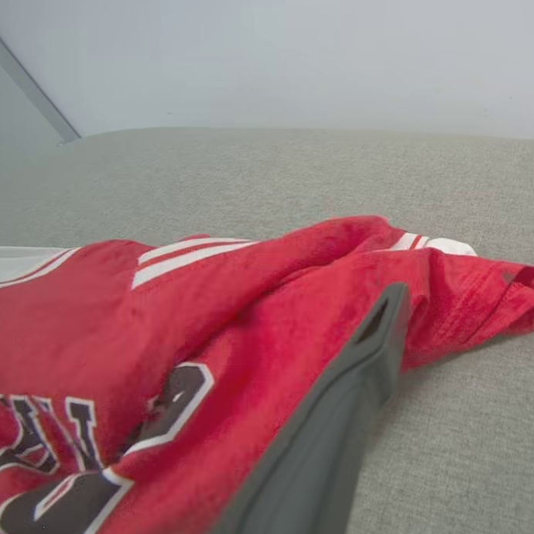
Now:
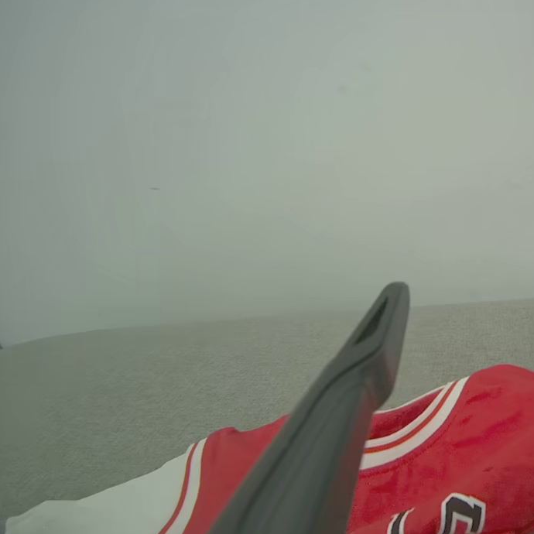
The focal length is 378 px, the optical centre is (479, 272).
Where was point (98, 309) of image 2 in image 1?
[165, 108]
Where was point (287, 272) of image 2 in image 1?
[359, 83]
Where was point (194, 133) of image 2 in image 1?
out of view
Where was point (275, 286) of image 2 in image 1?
[345, 100]
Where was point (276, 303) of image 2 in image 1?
[346, 121]
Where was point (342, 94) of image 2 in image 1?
out of view
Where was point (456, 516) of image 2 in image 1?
out of view
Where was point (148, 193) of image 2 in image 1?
out of view
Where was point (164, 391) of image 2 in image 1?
[242, 194]
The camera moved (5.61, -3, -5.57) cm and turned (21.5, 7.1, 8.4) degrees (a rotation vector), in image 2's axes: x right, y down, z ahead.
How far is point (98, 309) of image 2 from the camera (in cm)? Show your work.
In image 1: (165, 108)
Lens distortion: too large to triangulate
Depth by eye: about 72.7 cm
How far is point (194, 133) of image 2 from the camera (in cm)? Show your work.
In image 1: out of view, so can't triangulate
Depth by eye: about 57.3 cm
